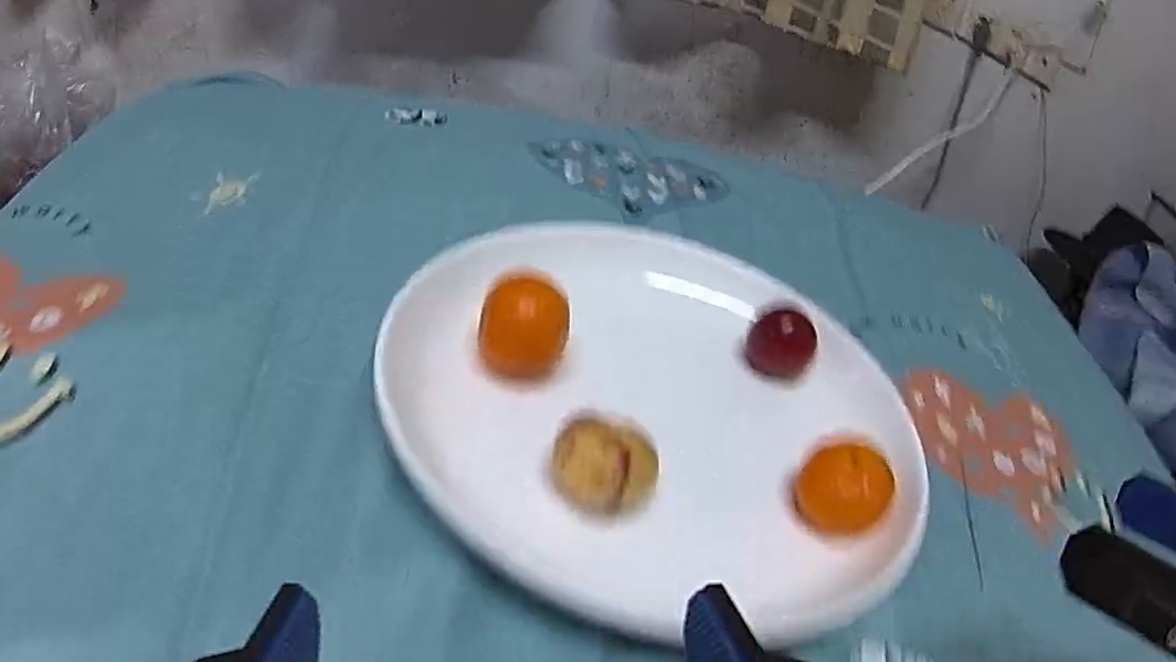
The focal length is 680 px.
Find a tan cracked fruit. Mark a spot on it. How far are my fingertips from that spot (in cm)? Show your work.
Where the fingertips would meet: pixel (496, 594), depth ≈ 13.1 cm
Tan cracked fruit: pixel (605, 463), depth ≈ 24.6 cm
Ahead = object depth - fingertip depth = 24.6 - 13.1 = 11.5 cm
Right of the fingertips ≈ 4.0 cm
Down from the fingertips ≈ -1.8 cm
Distance = √(ahead² + right² + down²) = √(11.5² + 4.0² + (-1.8)²) = 12.3 cm
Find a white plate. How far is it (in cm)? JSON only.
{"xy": [456, 424], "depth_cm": 28.7}
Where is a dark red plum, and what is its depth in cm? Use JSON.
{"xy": [779, 342], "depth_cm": 32.7}
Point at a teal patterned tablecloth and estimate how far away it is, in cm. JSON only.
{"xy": [235, 424], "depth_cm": 27.1}
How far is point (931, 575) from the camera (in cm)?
26.6
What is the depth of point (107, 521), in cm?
22.5
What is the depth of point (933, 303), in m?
0.44
